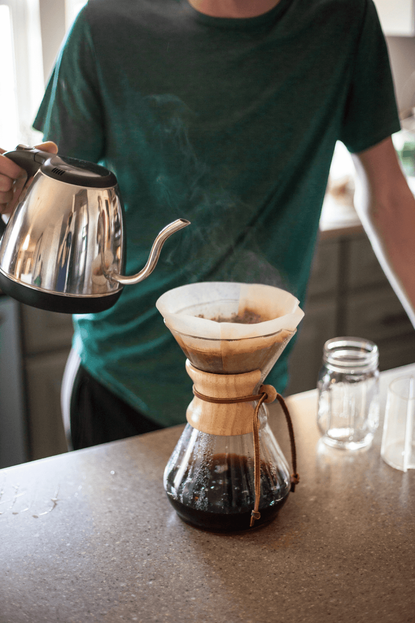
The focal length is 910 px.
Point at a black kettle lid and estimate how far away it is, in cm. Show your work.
Position in the image: (77, 172)
Opposite edges: (42, 164), (116, 180)
Span in pixels = sqrt((116 - 42)**2 + (180 - 164)**2) = 76 px
Actual span ~ 7.8 cm
Distance = focal length * actual span / span in pixels = 910 * 7.8 / 76 = 93.4 cm
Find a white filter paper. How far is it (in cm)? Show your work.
Position in the image: (228, 306)
Opposite edges: (156, 308), (302, 311)
Span in pixels = sqrt((302 - 156)**2 + (311 - 308)**2) = 146 px
Actual span ~ 14.9 cm
Distance = focal length * actual span / span in pixels = 910 * 14.9 / 146 = 92.9 cm
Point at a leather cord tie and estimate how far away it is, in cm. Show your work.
Position in the image: (261, 397)
Opposite edges: (251, 395), (260, 517)
Span in pixels = sqrt((260 - 251)**2 + (517 - 395)**2) = 122 px
Actual span ~ 12.1 cm
Distance = focal length * actual span / span in pixels = 910 * 12.1 / 122 = 90.3 cm
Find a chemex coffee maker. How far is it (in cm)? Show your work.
Position in the image: (229, 404)
Opposite edges: (229, 531), (231, 284)
Span in pixels = sqrt((231 - 229)**2 + (531 - 284)**2) = 247 px
Actual span ~ 24.3 cm
Distance = focal length * actual span / span in pixels = 910 * 24.3 / 247 = 89.5 cm
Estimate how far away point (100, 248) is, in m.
0.937
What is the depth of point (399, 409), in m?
1.025
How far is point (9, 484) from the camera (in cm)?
98.1
